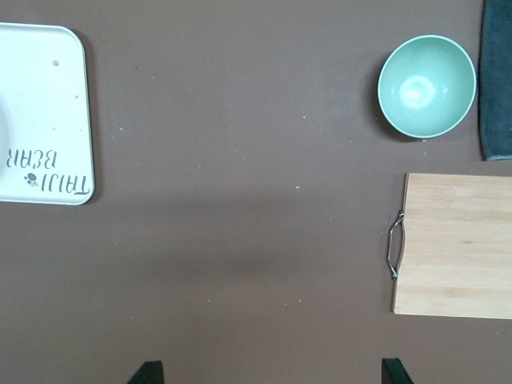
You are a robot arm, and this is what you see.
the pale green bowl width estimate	13.1cm
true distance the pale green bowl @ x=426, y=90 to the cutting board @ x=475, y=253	26.9cm
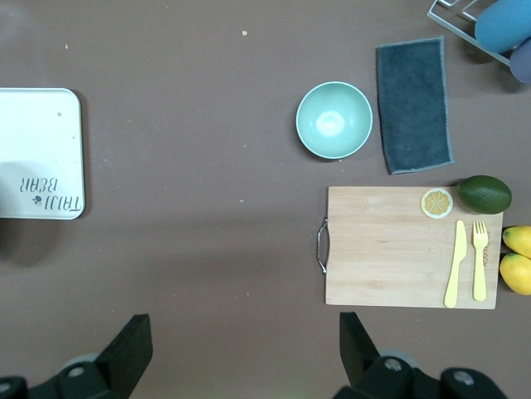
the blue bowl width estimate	13.3cm
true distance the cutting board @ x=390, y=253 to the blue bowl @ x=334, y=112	29.1cm
